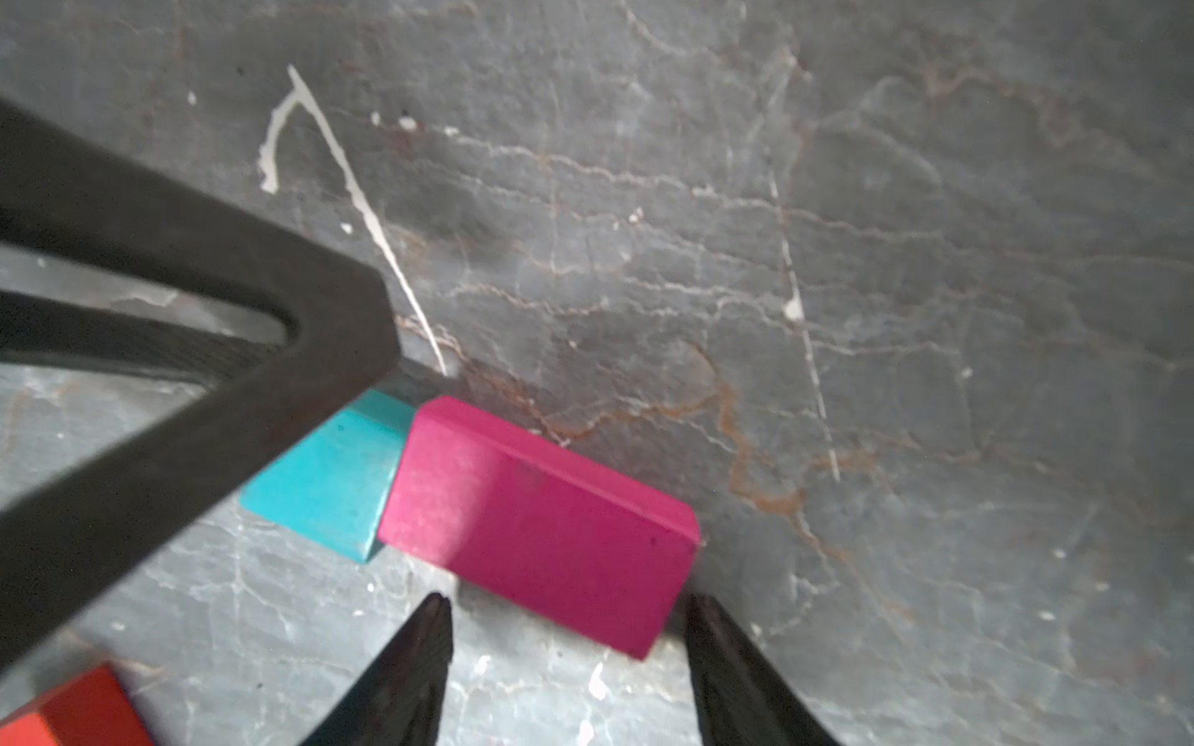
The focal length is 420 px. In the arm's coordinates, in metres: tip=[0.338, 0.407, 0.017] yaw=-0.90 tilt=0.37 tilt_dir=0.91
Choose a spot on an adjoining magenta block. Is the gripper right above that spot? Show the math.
Adjoining magenta block: at (535, 524)
Where the gripper would land: (581, 612)
Offset right in the image ≈ -0.007 m
Offset up in the image ≈ 0.025 m
Image right, in the arm's axes = (cos(yaw), sin(yaw)) = (cos(-0.90), sin(-0.90)) = (0.622, -0.783)
Image up, in the arm's axes = (-sin(yaw), cos(yaw)) = (0.783, 0.622)
Move = offset right × image right + offset up × image up = -0.007 × (0.622, -0.783) + 0.025 × (0.783, 0.622) = (0.015, 0.021) m
Target = tip + move = (0.338, 0.407) + (0.015, 0.021) = (0.353, 0.428) m
Length of the move = √(0.015² + 0.021²) = 0.026 m
Lined up (within 0.02 m)? 0.026 ≥ 0.02, so no
